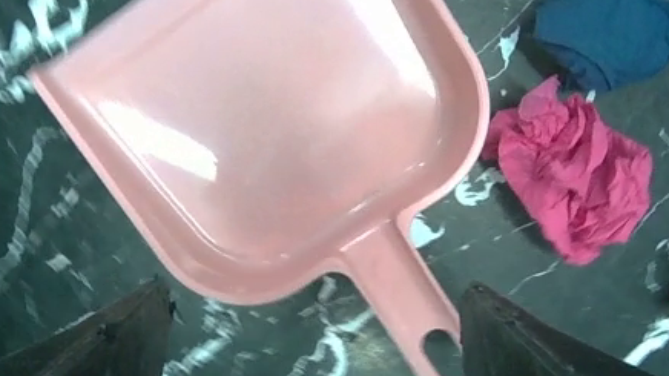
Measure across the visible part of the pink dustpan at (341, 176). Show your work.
Real size ≈ 13.4 cm
Edge pixels: (191, 287), (483, 73)
Size in pixels = √((483 - 191)² + (287 - 73)²) = 362 px
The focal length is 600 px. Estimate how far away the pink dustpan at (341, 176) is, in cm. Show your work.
Depth = focal length · real size / size in pixels = 600 · 13.4 / 362 = 22.2 cm
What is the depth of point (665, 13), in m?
0.221
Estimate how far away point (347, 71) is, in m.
0.244
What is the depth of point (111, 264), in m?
0.260
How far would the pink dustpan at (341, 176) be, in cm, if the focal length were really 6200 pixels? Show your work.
Depth = focal length · real size / size in pixels = 6200 · 13.4 / 362 = 229.5 cm
